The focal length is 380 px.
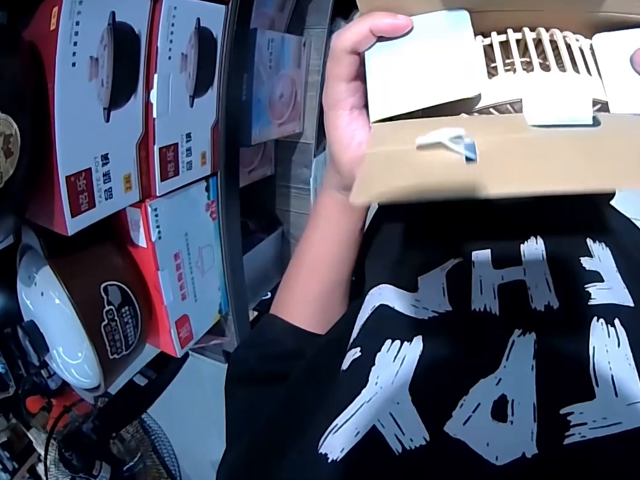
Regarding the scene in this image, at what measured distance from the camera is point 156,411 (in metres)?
0.86

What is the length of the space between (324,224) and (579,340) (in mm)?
207

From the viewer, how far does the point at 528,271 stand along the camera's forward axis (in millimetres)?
252

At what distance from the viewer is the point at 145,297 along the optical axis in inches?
18.99

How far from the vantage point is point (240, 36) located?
20.06 inches

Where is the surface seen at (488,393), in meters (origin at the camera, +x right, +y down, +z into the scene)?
(0.087, 0.085, 0.181)

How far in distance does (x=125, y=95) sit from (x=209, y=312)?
347 mm

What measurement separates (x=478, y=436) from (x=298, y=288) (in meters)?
0.21

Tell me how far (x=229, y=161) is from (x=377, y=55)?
1.319 feet

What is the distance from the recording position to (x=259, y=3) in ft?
2.19

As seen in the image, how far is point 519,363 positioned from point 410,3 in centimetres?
22.1

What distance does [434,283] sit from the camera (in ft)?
0.90

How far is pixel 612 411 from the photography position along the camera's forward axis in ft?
0.45

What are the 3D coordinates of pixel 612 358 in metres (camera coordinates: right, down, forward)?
(0.159, 0.070, 0.161)

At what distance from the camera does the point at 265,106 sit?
0.68 metres

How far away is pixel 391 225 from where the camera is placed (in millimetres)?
386

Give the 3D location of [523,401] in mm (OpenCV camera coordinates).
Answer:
(102, 88, 169)
